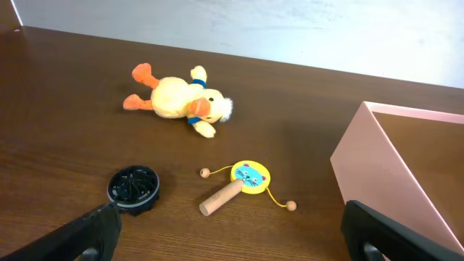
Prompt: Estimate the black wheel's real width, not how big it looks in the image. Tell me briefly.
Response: The black wheel: about 2.0 in.

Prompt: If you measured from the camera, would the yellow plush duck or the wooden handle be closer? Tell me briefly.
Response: Pretty sure it's the wooden handle.

